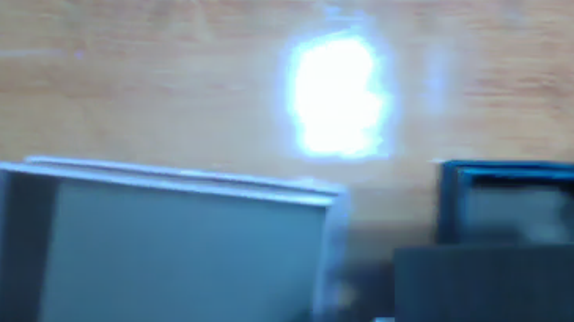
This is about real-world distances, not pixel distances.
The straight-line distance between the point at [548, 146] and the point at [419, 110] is 7.1 centimetres.
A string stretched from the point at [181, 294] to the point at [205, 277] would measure 1.5 centimetres.
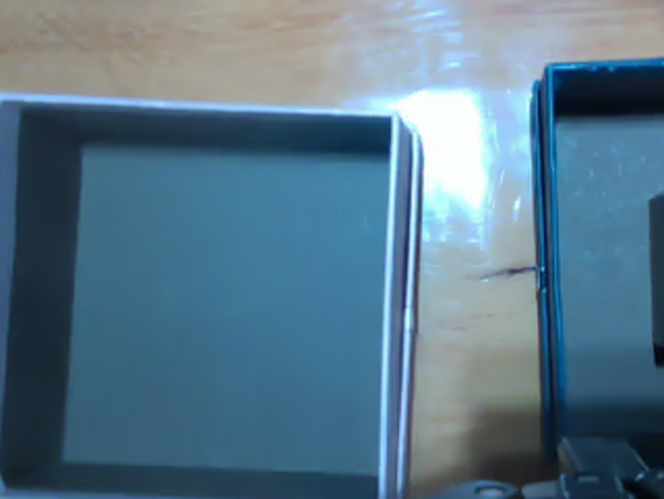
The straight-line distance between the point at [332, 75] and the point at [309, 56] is 1.3 centimetres.
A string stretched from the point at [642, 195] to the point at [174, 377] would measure 21.3 centimetres.
